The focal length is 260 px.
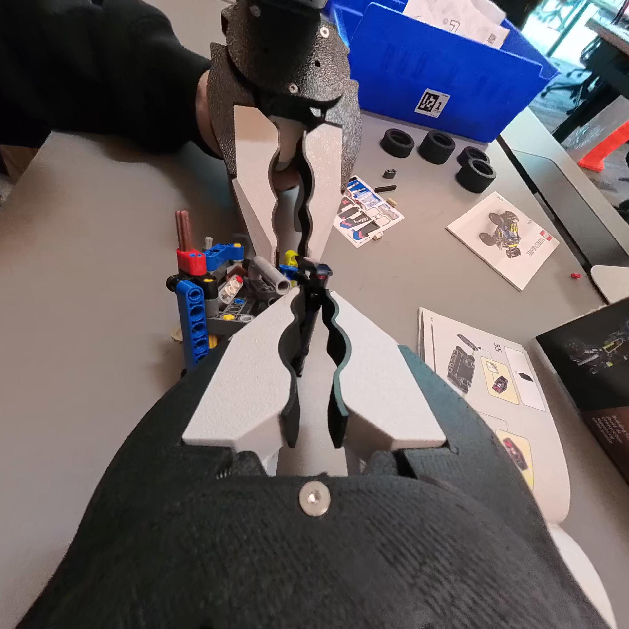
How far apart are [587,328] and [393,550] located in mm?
266

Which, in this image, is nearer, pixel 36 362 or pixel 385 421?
pixel 385 421

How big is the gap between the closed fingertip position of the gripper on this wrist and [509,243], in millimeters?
291

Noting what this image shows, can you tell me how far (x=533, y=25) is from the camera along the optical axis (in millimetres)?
3812

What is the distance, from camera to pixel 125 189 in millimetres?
221

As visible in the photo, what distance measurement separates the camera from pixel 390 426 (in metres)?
0.067

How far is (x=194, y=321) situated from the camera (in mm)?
116

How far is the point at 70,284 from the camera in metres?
0.174

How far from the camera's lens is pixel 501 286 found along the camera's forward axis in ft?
0.910

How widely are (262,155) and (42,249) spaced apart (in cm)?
16.6

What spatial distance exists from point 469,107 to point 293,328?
484mm

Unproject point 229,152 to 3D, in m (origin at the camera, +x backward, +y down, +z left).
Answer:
(-0.147, -0.090, 0.047)

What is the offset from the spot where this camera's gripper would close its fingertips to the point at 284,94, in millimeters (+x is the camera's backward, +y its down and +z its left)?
(1, -112, 17)

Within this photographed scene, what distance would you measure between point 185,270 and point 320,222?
0.085 metres

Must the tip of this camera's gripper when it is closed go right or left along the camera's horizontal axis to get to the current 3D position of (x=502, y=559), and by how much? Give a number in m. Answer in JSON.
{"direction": "right", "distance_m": 0.030}

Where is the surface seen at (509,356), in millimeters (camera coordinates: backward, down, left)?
(-229, 36, -169)

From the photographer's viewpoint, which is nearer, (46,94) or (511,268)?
(46,94)

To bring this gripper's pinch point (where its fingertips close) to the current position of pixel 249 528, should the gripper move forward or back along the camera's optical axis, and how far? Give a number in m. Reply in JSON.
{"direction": "back", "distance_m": 0.107}

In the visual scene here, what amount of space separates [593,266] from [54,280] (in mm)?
546

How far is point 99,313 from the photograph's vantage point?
170 mm

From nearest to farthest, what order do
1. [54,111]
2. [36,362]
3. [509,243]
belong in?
[36,362], [54,111], [509,243]

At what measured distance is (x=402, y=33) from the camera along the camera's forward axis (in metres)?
0.312

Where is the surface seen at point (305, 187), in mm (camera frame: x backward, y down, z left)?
(-174, -84, 6)

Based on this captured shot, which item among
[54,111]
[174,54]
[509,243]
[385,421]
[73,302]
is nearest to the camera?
[385,421]

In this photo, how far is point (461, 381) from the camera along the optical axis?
0.649 feet

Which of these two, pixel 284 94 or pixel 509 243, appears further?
pixel 509 243

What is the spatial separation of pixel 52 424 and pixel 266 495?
15.7 cm
